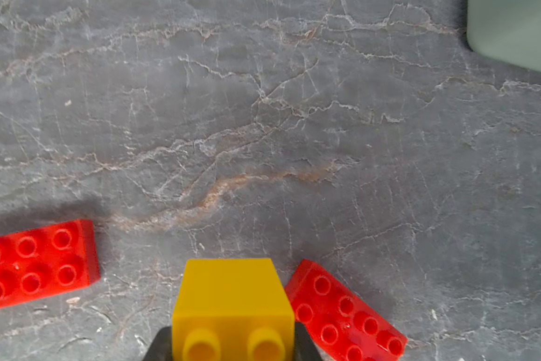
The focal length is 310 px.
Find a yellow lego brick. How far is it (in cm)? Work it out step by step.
Pixel: (234, 316)
Opposite edges: (173, 349), (293, 347)
Apparent size = √((293 − 173)² + (349 − 347)²) = 120 px
Physical size ≈ 3.1 cm
Distance from the camera = focal length × physical size ÷ apparent size = 310 × 3.1 ÷ 120 = 8.0 cm
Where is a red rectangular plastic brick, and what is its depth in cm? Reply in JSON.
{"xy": [12, 269], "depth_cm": 15.1}
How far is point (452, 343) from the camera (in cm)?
19.2
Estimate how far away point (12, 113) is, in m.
0.180
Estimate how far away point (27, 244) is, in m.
0.152
